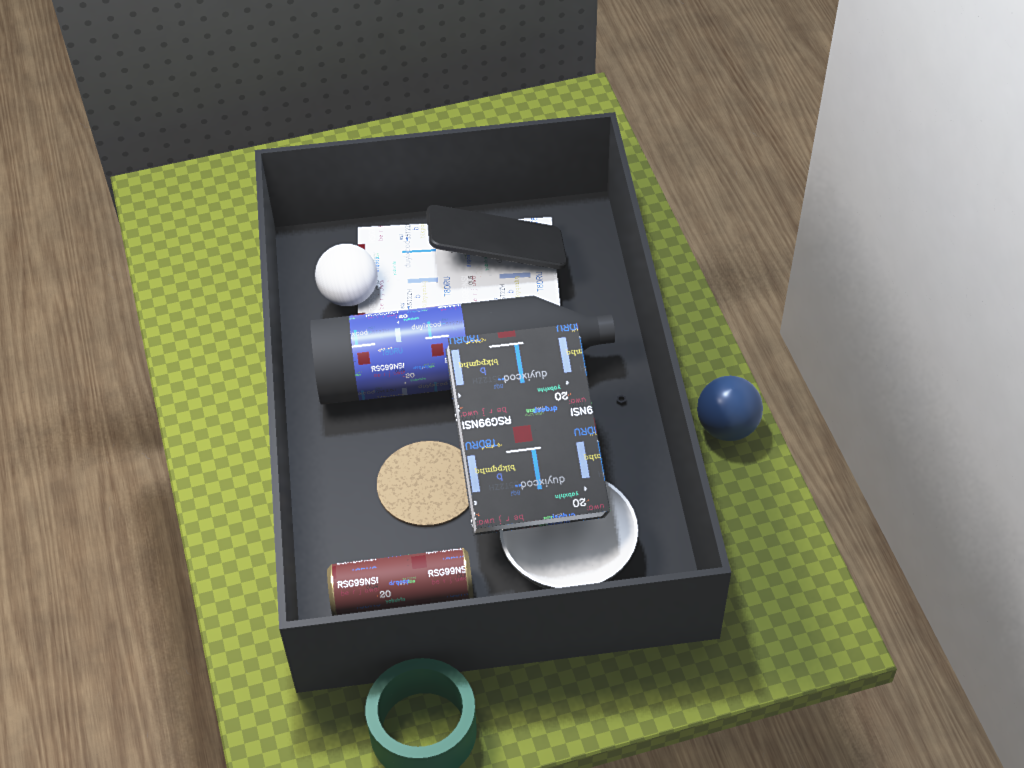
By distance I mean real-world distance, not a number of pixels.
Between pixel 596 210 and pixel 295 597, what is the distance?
1.975 feet

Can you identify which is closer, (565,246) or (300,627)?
(300,627)

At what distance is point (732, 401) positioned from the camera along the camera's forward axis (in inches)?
63.74

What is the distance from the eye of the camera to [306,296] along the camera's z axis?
179.4 centimetres

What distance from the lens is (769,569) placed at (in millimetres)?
1573

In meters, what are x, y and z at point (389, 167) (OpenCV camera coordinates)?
(-0.137, -0.242, 1.810)

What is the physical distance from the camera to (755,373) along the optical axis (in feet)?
8.292

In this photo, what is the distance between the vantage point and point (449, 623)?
4.714ft

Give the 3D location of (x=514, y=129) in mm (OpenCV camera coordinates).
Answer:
(3, -281, 1789)

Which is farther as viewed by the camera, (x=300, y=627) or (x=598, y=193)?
(x=598, y=193)

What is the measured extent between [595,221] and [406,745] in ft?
2.282

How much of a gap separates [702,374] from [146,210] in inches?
26.64

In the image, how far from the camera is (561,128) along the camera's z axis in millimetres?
1798

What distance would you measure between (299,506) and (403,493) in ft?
0.345

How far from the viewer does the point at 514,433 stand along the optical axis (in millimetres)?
1549

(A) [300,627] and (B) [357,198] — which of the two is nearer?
(A) [300,627]

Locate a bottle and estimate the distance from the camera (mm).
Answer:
(422,342), 1638 mm

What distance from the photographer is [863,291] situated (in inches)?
86.66

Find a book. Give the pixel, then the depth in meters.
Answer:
[526, 429], 1.551 meters
